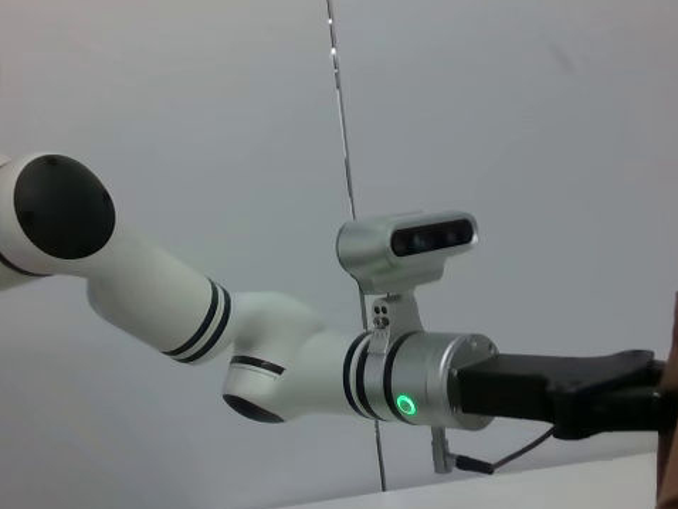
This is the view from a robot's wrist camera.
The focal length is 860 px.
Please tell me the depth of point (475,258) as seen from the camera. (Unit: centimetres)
90.8
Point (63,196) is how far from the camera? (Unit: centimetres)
49.9
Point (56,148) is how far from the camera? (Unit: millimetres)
858
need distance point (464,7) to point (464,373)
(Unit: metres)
0.492
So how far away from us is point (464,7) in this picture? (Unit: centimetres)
89.0
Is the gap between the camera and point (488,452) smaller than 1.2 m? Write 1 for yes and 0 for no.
1
